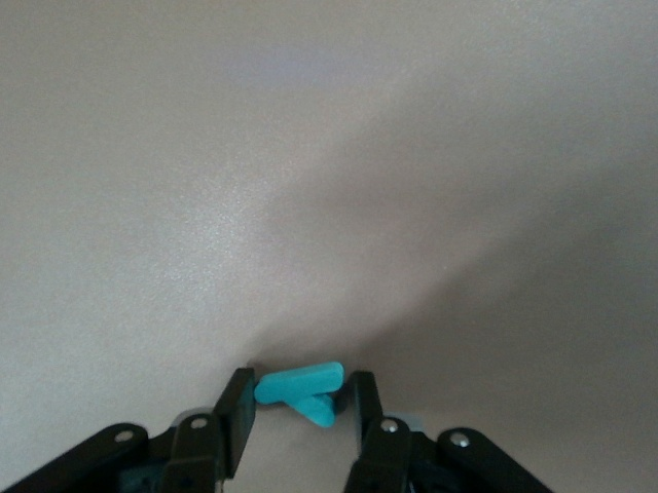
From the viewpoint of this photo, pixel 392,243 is 15.1 centimetres away.
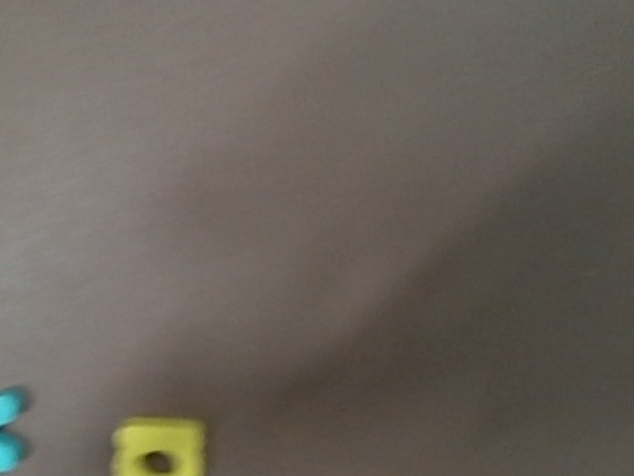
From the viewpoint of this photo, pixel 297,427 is 21.1 centimetres away.
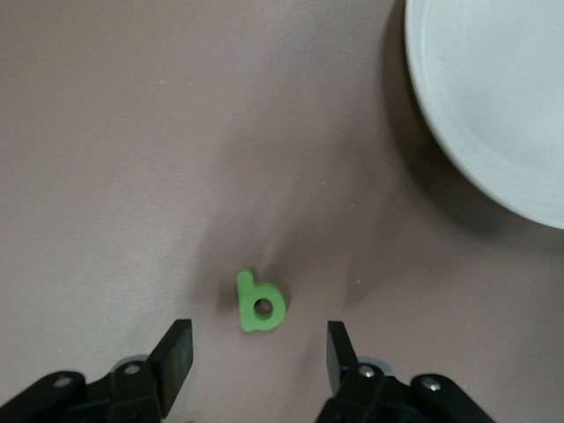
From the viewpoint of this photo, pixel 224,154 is 18.1 centimetres away.
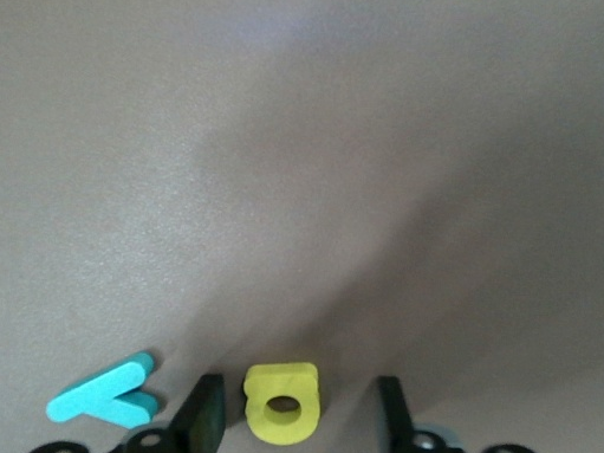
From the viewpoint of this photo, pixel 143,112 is 14.7 centimetres away.
